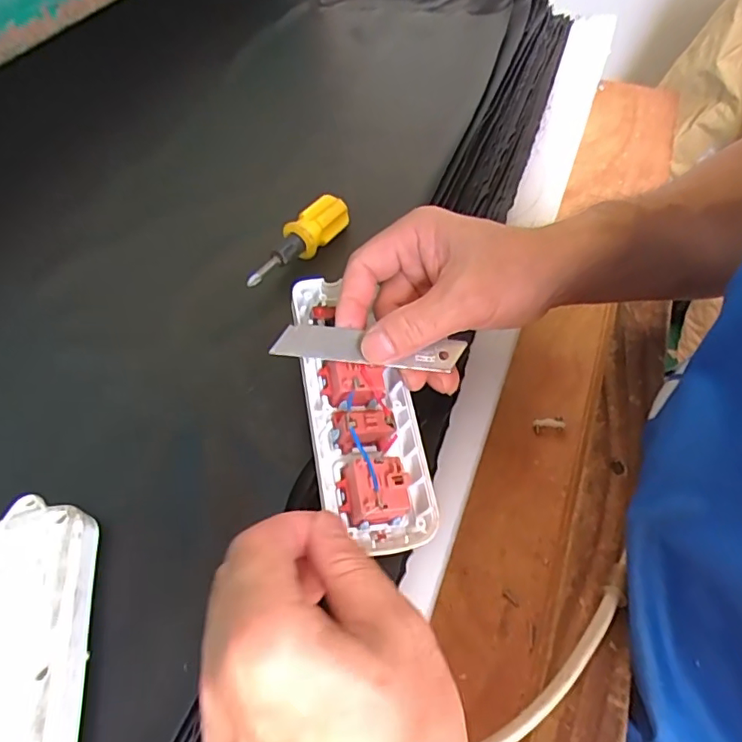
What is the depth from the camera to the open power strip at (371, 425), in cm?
29.0
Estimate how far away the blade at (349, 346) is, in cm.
28.9
